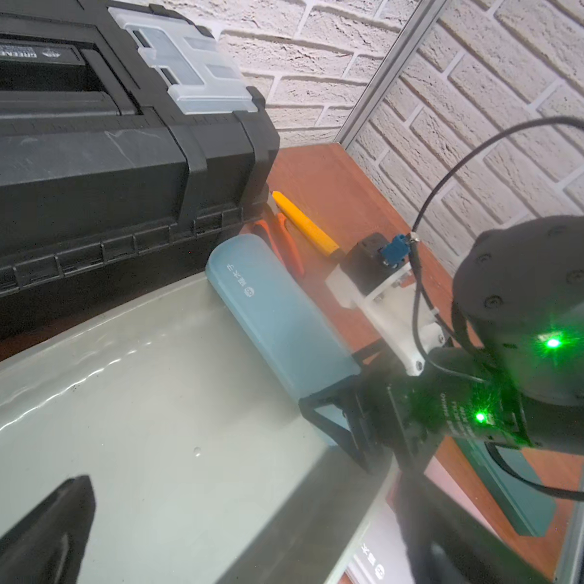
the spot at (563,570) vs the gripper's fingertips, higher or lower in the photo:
lower
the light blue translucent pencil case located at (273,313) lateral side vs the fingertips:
right
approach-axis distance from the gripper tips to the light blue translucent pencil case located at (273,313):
9in
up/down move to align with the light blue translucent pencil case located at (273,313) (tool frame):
3in down
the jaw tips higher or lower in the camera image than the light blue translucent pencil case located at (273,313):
lower
